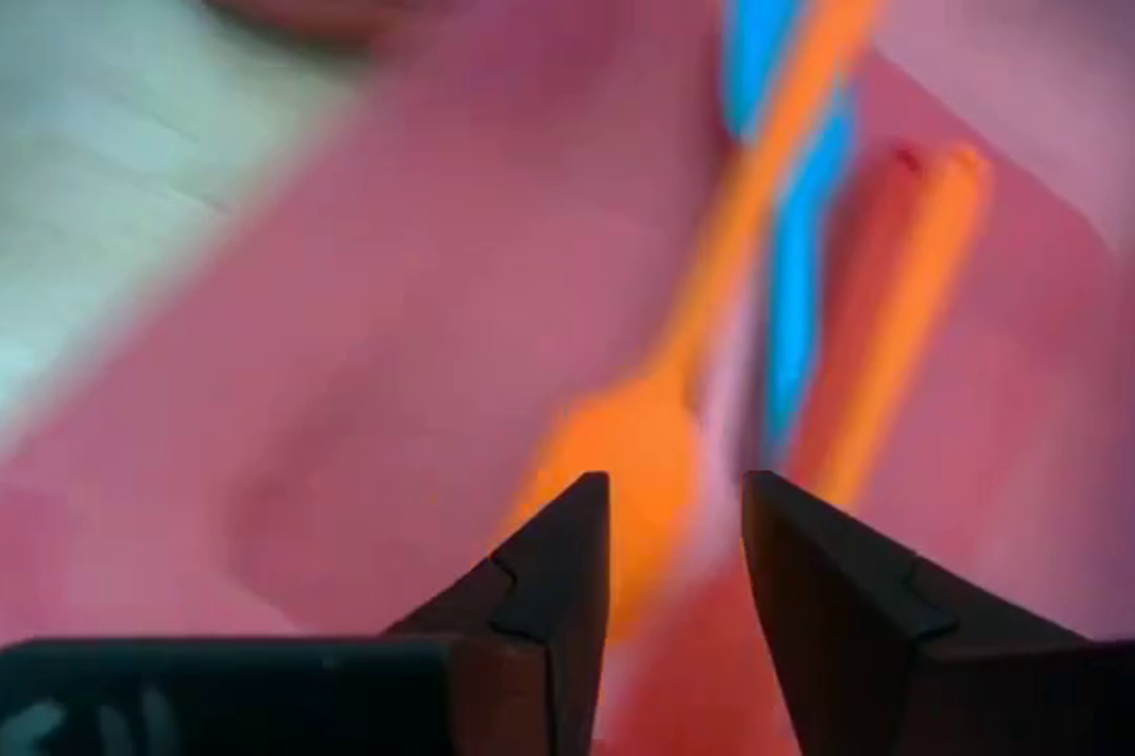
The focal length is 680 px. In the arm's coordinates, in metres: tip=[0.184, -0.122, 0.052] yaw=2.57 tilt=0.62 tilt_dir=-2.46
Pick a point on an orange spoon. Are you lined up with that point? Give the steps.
Orange spoon: pixel (627, 433)
Where the gripper would land, going straight down: (588, 511)
Offset right in the picture: about 0.004 m
Offset up in the picture: about 0.017 m
Picture right, in the arm's axes = (cos(yaw), sin(yaw)) = (cos(2.57), sin(2.57)) = (-0.841, 0.541)
Picture up, in the arm's axes = (-sin(yaw), cos(yaw)) = (-0.541, -0.841)
Move = offset right * picture right + offset up * picture up = 0.004 * (-0.841, 0.541) + 0.017 * (-0.541, -0.841) = (-0.013, -0.012) m
New position = tip + move = (0.184, -0.122) + (-0.013, -0.012) = (0.171, -0.134) m
Distance to move = sqrt((-0.013)^2 + (-0.012)^2) = 0.018 m
Lined up (within 0.02 m)? 0.018 < 0.02, so yes
